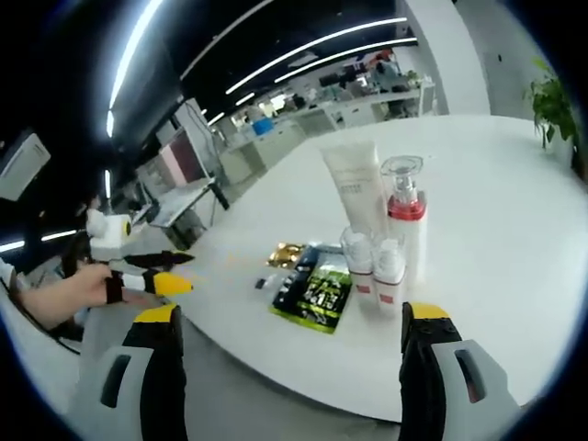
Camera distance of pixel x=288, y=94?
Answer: 3.84 m
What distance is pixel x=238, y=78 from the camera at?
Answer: 3.55 m
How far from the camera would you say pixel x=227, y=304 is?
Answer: 0.33 m
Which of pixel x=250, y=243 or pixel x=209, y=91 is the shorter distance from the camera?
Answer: pixel x=250, y=243
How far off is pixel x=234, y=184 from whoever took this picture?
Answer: 3.55 m
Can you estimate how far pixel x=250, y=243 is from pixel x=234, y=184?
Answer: 3.31 m
